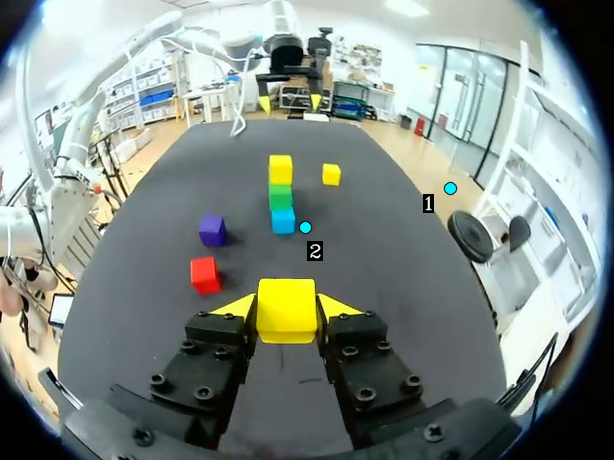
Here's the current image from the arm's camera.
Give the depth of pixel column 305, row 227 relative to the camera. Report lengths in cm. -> Estimated at 31 cm.
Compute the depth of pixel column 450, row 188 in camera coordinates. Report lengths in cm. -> Somewhere near 214 cm.
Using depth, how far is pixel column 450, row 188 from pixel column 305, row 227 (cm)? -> Looks like 267 cm.
